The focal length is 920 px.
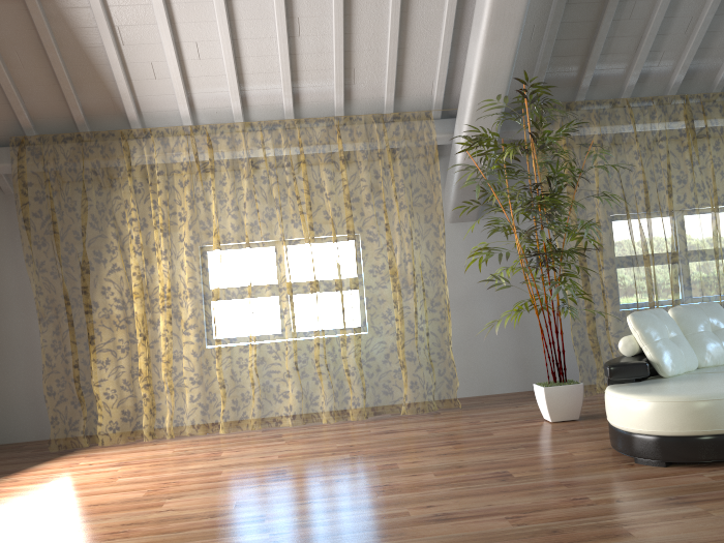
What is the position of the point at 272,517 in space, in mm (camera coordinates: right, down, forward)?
(-428, 1184, 4499)

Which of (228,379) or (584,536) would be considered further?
(228,379)

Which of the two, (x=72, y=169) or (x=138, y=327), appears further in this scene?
(x=138, y=327)

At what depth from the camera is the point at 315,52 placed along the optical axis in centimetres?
724

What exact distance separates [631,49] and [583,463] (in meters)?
4.00

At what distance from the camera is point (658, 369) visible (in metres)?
5.41

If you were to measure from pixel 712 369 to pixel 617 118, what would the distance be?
7.95 metres

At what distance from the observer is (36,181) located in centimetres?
1704

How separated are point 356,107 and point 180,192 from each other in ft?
27.4

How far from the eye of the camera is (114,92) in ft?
24.5

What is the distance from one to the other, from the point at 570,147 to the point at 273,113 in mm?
6673

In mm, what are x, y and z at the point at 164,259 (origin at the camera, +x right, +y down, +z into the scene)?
(-3346, -218, 15852)

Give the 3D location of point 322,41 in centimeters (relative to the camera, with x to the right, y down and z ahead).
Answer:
(-31, -180, 715)

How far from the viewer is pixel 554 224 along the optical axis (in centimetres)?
637

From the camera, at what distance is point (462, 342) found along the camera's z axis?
28.3 ft

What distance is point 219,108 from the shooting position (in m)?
7.75

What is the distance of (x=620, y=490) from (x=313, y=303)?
55.5 ft

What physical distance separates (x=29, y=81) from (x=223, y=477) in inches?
142

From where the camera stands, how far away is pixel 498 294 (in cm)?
867

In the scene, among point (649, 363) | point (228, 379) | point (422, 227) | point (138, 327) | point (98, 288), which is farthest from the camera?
point (138, 327)

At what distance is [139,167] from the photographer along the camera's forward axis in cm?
1628

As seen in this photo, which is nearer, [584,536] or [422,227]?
[584,536]

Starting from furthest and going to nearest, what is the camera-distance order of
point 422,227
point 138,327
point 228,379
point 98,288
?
point 138,327 → point 98,288 → point 228,379 → point 422,227
